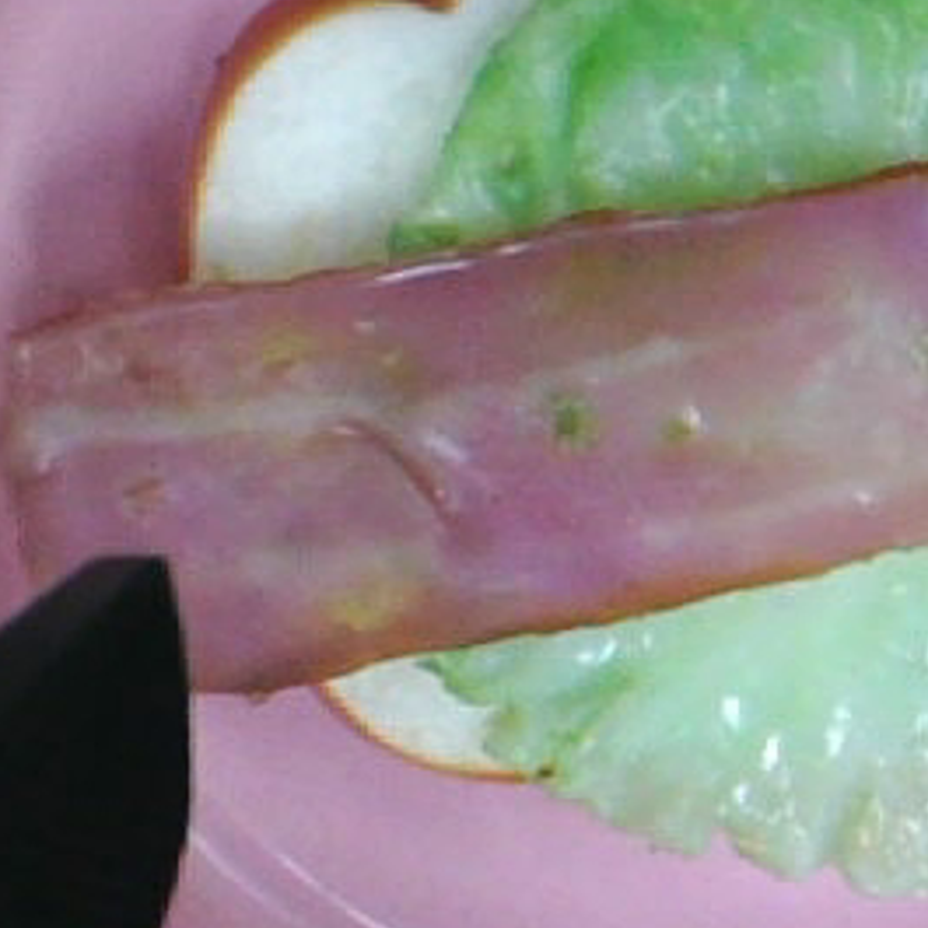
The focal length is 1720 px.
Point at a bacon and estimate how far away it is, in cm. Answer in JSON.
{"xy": [607, 414], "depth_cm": 18.4}
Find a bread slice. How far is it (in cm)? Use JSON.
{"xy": [344, 85], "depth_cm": 18.8}
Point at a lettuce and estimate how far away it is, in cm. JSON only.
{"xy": [880, 716], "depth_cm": 20.4}
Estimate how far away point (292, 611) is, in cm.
18.9
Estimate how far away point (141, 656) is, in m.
0.109
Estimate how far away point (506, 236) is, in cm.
18.6
